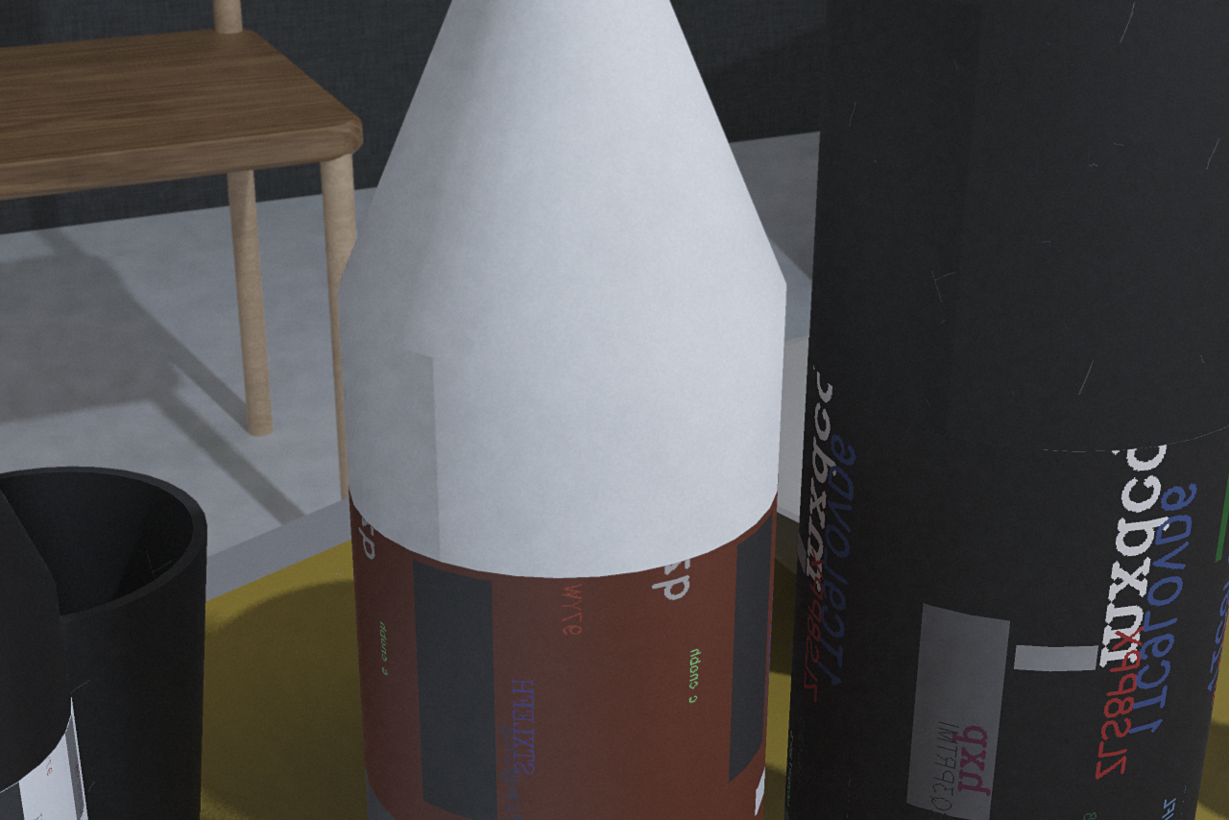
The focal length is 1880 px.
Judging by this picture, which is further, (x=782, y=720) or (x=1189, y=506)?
(x=782, y=720)

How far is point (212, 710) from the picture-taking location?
53.4 centimetres

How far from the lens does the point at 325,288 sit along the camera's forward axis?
2568 millimetres

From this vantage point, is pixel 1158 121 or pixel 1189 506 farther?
pixel 1189 506

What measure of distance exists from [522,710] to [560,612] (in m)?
0.020

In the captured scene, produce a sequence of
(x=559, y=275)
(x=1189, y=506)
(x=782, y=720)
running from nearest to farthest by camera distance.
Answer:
(x=559, y=275), (x=1189, y=506), (x=782, y=720)

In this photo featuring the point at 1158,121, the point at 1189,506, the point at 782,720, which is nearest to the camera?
the point at 1158,121

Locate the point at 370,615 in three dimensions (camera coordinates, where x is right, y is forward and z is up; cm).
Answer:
(-4.2, 32.5, -3.5)

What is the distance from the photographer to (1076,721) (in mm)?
356

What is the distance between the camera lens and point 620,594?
303mm

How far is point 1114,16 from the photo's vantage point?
301mm

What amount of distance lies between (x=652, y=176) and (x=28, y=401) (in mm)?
2053

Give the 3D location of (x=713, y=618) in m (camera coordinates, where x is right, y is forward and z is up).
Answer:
(0.017, 0.315, -0.035)

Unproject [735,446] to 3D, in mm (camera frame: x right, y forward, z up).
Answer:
(20, 305, -6)

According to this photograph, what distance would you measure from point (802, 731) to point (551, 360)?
0.142 metres

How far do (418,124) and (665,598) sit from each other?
0.086 m

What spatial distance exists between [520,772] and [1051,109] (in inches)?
5.54

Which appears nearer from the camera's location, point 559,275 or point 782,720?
point 559,275

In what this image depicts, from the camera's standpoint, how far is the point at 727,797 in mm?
334

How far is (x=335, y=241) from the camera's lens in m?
1.674

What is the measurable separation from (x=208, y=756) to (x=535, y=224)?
27.7 cm

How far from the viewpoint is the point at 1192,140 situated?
31.1 centimetres

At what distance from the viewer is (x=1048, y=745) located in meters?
0.358
